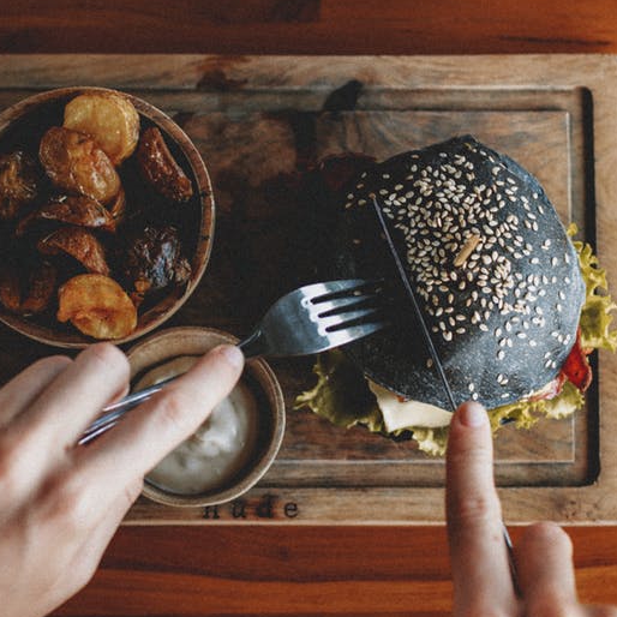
The breadth of the metal fork is about 2.2 centimetres.
Straight-line distance, the metal fork seen at (288, 334) to the black burger seen at (463, 298): 6.8 centimetres.
The estimated width of the black burger is 11.0 centimetres.
